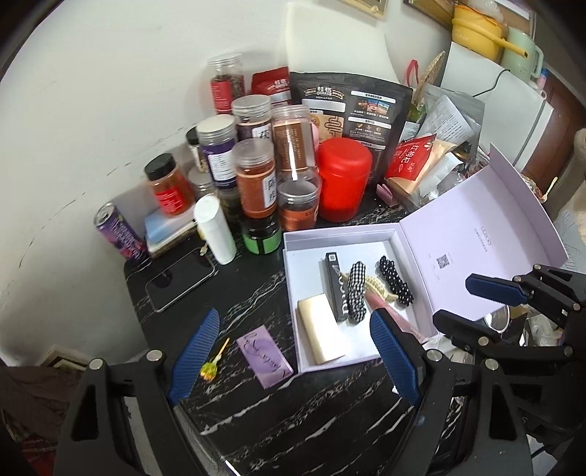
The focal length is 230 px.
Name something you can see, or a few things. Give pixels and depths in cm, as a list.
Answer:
- gingham clip [357, 293]: 33.7 cm
- gold bar clip [324, 331]: 30.2 cm
- red canister [343, 179]: 36.1 cm
- little yellow-green pick [214, 361]: 30.1 cm
- dark marble worktop [256, 293]: 37.8 cm
- lid [476, 249]: 26.3 cm

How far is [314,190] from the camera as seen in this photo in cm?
36.1

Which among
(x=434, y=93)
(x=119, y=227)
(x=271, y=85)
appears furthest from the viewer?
(x=434, y=93)

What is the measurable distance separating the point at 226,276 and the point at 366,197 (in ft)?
1.18

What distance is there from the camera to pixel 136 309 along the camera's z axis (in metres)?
0.35

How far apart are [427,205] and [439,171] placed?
0.398 ft

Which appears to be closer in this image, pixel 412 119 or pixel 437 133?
pixel 437 133

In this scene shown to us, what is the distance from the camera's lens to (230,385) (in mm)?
293

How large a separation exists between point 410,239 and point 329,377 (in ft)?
0.89

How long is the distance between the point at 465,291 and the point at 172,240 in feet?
1.75

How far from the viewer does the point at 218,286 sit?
383 millimetres

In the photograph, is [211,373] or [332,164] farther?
[332,164]

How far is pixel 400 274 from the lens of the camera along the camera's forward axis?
390 millimetres

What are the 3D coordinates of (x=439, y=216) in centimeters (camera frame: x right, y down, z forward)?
(25.6, -5.3, 32.6)

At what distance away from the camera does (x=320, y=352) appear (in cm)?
28.7

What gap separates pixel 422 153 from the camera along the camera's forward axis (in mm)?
394

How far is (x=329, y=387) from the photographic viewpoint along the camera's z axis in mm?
293

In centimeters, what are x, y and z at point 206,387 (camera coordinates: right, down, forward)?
(-13.6, 22.2, 28.7)
